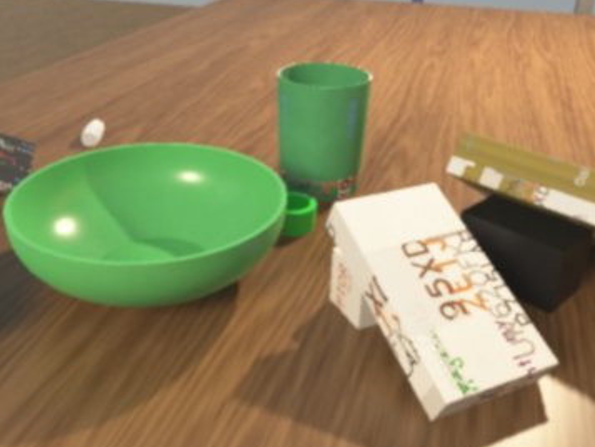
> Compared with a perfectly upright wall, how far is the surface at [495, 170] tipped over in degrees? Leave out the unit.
32
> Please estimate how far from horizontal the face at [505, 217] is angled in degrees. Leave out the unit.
1
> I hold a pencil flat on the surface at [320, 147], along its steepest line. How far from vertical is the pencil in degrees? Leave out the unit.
3
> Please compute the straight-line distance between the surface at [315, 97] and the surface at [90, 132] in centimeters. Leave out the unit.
22.9
